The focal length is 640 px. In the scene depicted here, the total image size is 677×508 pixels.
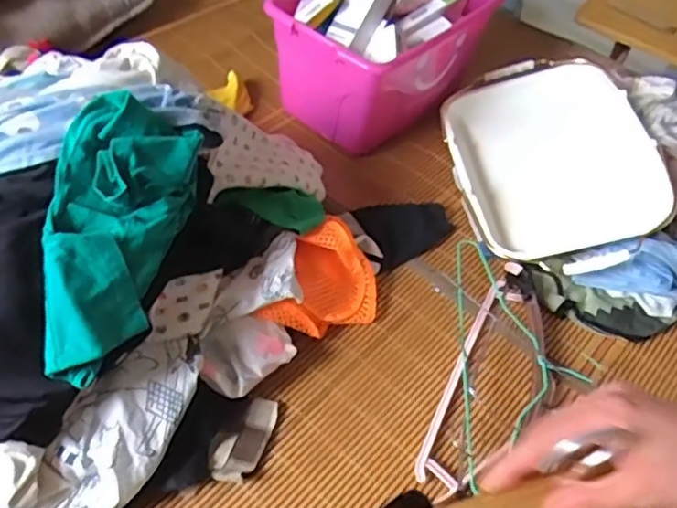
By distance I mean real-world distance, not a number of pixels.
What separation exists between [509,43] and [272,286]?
924mm

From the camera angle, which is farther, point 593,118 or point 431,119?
point 431,119

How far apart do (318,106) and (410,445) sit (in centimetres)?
56.0

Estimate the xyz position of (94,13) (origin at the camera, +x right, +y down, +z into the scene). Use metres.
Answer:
(-0.419, -0.414, 1.102)

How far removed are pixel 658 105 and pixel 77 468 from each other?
1009mm

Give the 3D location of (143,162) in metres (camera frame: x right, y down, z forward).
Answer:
(-0.197, -0.093, 0.648)

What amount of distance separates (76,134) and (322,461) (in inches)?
18.34

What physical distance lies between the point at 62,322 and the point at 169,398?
15.7 cm

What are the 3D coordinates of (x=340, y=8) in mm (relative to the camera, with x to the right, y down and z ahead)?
(4, -378, 987)

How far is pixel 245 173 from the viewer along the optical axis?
0.82 metres

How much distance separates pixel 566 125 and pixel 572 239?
0.21 m

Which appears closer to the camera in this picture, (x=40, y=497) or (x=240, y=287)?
(x=40, y=497)

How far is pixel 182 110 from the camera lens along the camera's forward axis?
692 millimetres

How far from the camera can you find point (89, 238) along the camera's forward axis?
0.62m

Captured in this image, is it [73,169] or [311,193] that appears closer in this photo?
[73,169]

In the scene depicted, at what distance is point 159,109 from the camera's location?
2.242 ft

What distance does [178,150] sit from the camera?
0.67 meters

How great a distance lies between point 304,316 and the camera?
83.2 cm

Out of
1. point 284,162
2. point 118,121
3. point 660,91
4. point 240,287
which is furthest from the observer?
point 660,91

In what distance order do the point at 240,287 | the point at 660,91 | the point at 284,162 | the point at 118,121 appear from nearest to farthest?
the point at 118,121
the point at 240,287
the point at 284,162
the point at 660,91

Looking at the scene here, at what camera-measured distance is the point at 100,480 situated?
26.67 inches

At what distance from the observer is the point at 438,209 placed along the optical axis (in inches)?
40.22

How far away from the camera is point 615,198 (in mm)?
1091
